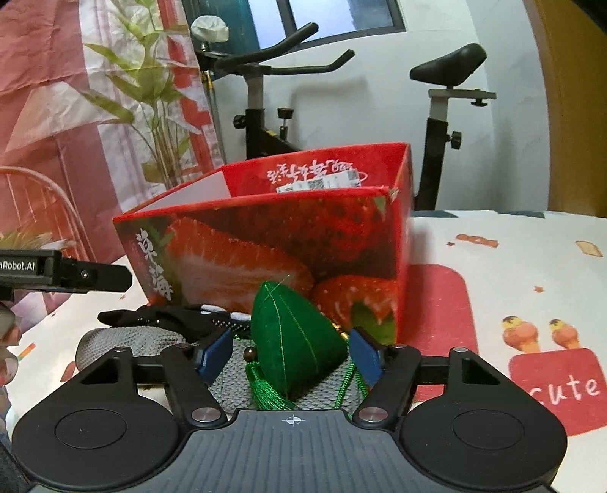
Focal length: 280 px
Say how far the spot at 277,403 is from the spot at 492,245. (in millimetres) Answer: Roughly 322 millimetres.
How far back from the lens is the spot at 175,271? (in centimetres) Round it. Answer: Roughly 27 centimetres.
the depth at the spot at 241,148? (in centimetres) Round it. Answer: Roughly 122 centimetres.
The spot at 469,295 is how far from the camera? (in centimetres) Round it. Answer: Roughly 23 centimetres.
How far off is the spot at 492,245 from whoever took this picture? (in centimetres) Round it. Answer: Roughly 30 centimetres.
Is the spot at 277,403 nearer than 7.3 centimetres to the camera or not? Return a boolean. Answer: False
